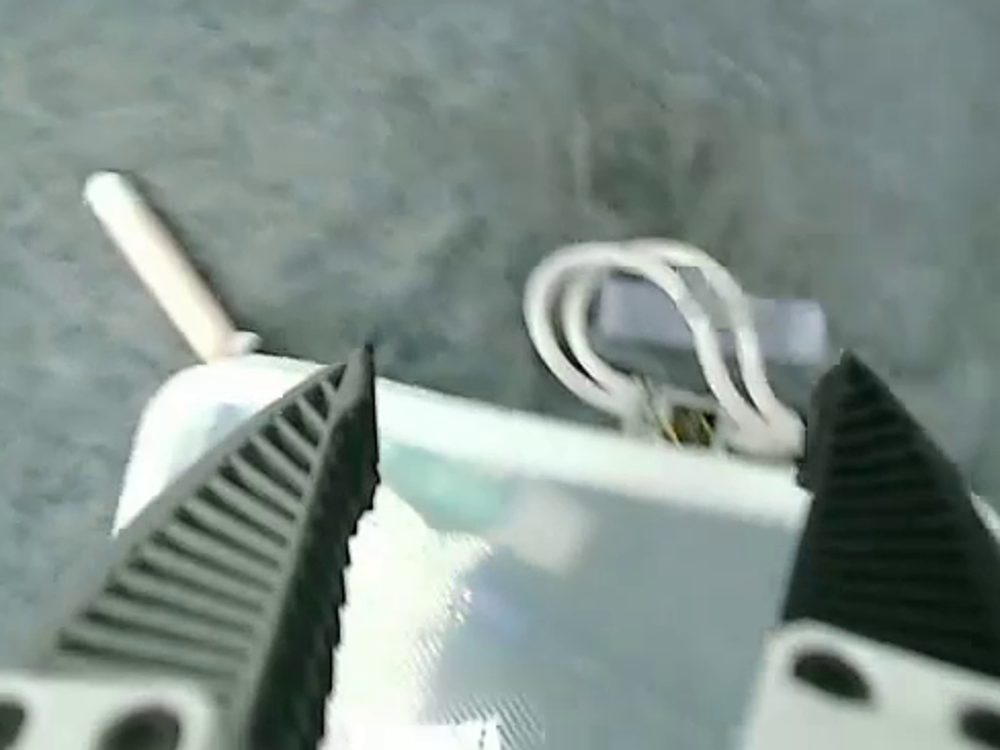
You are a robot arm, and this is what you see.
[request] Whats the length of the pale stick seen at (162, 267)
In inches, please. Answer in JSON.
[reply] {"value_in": 2.7}
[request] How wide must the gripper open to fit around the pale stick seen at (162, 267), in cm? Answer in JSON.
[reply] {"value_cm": 1.4}
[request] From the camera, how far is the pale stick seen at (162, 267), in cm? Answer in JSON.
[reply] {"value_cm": 26.0}
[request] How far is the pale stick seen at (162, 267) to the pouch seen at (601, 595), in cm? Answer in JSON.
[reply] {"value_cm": 15.1}
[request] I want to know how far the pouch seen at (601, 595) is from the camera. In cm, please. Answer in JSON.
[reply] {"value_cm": 25.2}
